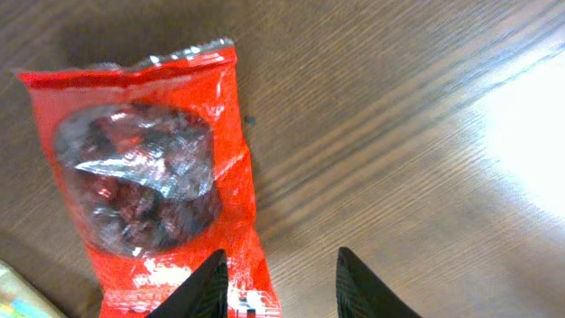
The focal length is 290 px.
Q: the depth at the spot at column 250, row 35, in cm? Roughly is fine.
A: ~15 cm.
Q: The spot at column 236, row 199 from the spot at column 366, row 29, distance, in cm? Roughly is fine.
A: ~11 cm.
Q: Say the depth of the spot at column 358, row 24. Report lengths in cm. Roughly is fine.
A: ~15 cm.
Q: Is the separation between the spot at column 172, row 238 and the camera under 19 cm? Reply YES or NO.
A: YES.
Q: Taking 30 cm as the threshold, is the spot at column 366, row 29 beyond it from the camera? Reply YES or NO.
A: NO.
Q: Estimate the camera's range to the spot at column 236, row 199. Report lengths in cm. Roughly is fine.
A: ~16 cm.
